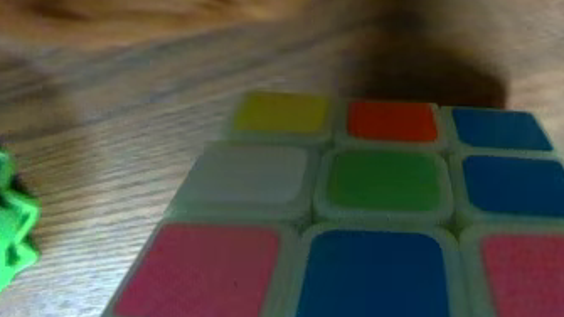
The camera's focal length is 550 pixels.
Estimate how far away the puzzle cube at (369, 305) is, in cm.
6.2
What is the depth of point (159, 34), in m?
0.134
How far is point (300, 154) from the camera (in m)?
0.087
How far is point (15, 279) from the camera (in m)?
0.166
